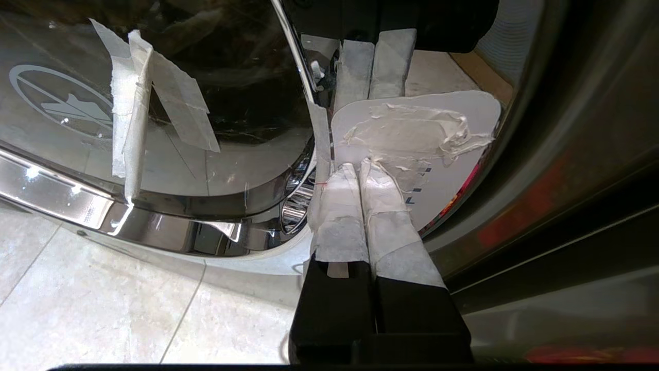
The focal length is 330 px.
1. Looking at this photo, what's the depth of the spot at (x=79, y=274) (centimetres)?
68.3cm
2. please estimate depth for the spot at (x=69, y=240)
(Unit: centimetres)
71.5cm
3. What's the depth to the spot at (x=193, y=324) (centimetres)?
65.2cm
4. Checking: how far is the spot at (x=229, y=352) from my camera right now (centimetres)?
63.4cm
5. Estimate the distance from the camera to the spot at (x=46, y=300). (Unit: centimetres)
65.9cm
